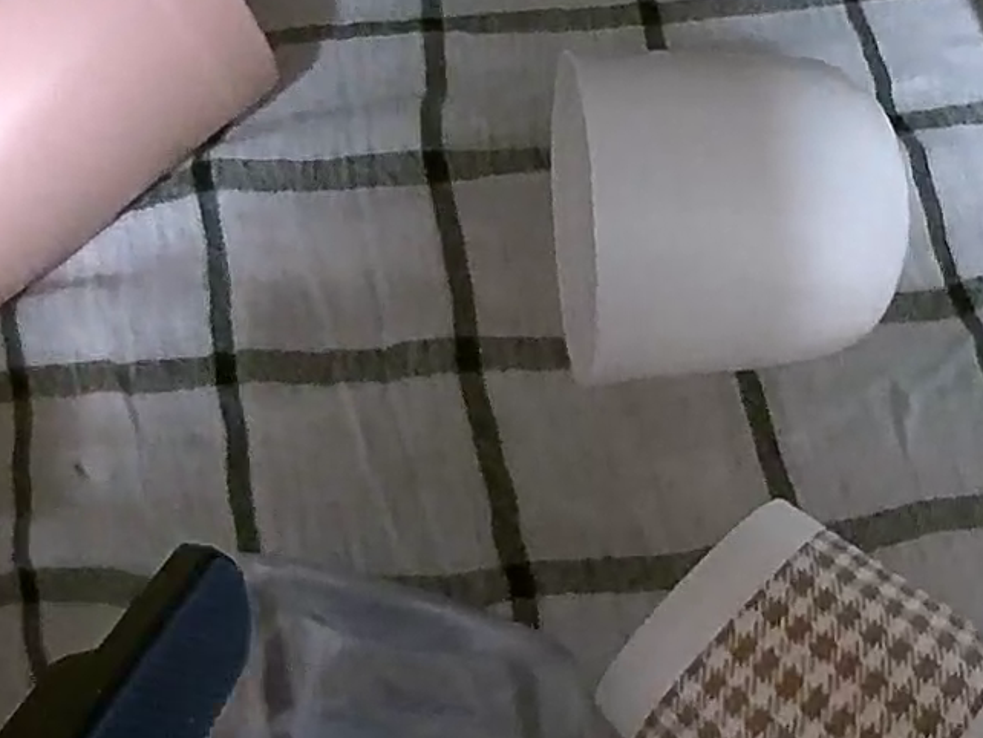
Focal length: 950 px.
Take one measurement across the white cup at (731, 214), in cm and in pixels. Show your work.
Actual size ≈ 6.2 cm
Endpoints: (729, 52), (733, 369)
Size in the image = √((733 - 729)² + (369 - 52)²) = 317 px
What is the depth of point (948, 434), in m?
0.208
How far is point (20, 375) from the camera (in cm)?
20.1
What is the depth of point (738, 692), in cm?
13.2
